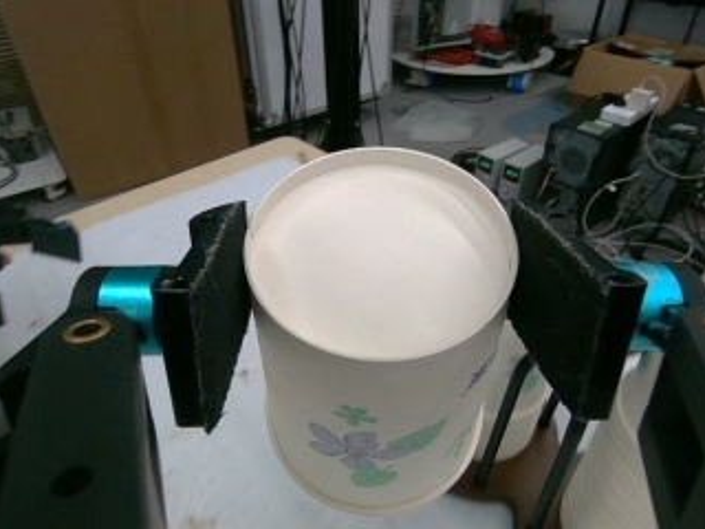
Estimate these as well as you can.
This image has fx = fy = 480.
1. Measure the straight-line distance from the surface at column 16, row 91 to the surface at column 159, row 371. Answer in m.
2.217
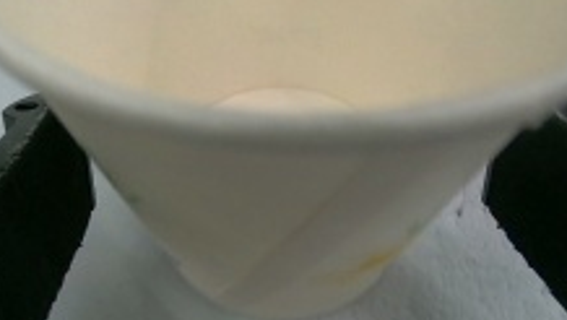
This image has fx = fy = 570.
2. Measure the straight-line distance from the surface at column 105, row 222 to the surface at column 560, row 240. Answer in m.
0.084
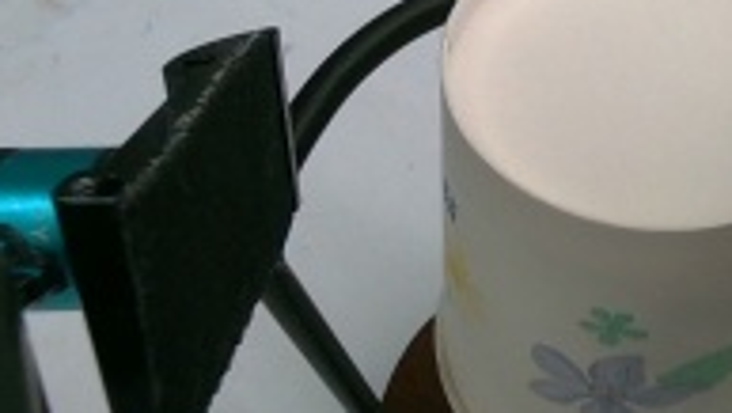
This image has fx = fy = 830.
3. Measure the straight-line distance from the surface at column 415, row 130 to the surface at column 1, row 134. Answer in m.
0.148
